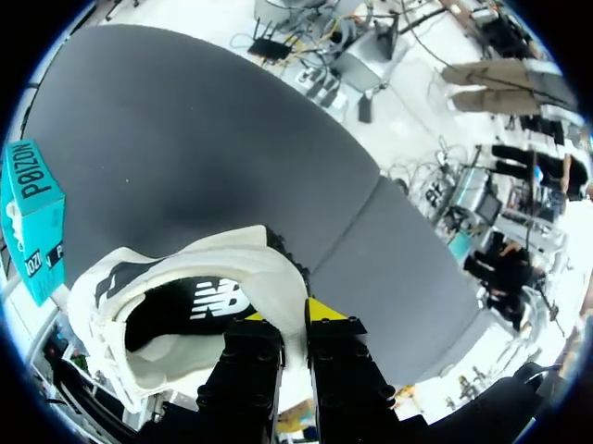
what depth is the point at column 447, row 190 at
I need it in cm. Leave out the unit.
123.7
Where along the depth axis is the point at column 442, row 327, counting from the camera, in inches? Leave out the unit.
23.1
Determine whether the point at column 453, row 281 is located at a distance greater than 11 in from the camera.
yes
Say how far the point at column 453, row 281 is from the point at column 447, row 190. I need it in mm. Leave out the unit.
1145
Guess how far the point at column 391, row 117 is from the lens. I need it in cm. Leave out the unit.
101.9
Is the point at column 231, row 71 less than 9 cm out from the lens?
no
